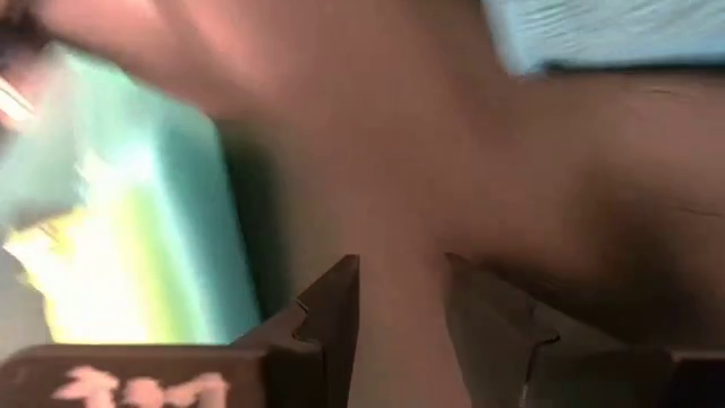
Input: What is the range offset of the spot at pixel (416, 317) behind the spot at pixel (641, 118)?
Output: About 3.5 cm
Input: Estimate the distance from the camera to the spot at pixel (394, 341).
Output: About 13.9 cm
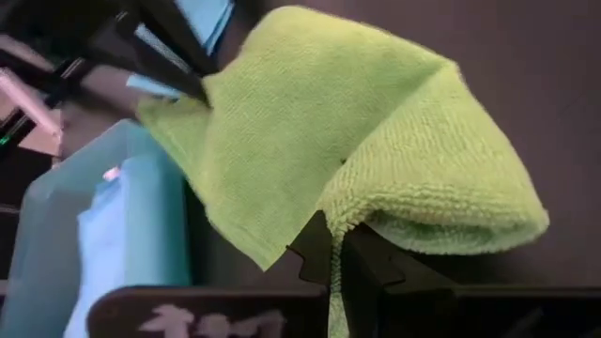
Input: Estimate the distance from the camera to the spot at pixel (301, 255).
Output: About 7.0 cm
